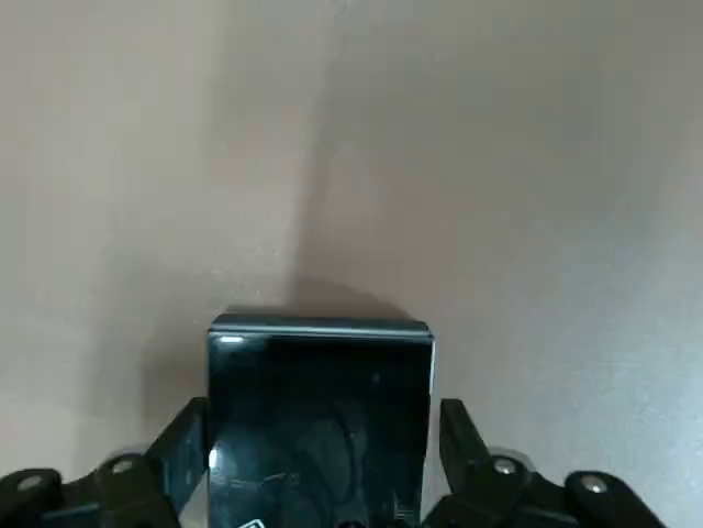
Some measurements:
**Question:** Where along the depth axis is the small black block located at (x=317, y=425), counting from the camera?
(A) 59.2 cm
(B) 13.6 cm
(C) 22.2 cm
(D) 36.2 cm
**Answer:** (B)

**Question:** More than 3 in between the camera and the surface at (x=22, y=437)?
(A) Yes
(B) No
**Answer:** (A)

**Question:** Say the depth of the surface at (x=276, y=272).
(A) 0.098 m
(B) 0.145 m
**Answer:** (B)

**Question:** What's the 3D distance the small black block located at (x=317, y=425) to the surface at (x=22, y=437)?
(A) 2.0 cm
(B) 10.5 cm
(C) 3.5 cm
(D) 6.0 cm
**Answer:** (B)

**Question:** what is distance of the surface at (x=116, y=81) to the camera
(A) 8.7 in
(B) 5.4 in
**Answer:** (B)

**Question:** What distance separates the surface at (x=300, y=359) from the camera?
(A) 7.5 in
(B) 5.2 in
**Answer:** (B)

